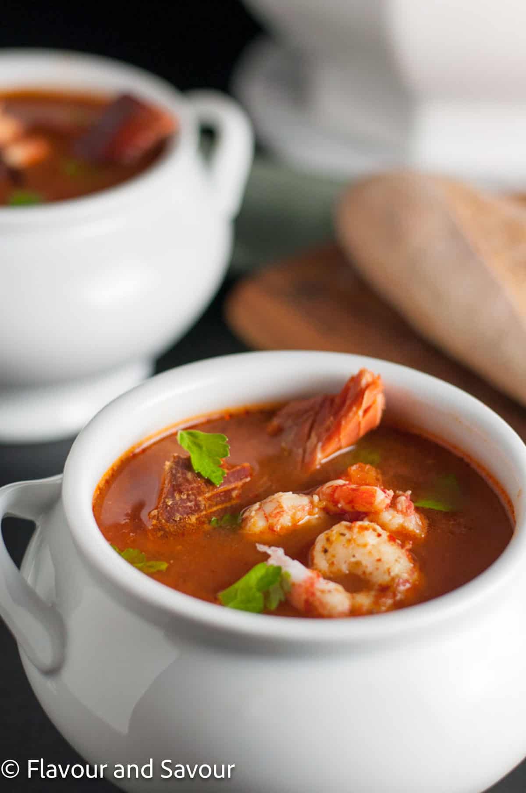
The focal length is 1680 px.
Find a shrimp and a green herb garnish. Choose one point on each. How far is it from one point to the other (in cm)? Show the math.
Shrimp: pixel (342, 561), depth ≈ 40.5 cm
Green herb garnish: pixel (257, 589), depth ≈ 39.6 cm
Offset in the image plane ≈ 2.1 cm
Depth offset = 40.5 − 39.6 = 0.9 cm
Distance = √(offset in the image plane² + depth offset²) = √(2.1² + 0.9²) = 2.3 cm
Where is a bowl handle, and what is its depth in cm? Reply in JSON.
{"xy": [226, 146], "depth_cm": 64.0}
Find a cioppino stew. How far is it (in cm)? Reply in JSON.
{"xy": [302, 509], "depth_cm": 42.4}
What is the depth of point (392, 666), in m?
0.38
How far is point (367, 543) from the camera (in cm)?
40.5
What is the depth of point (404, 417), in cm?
46.1
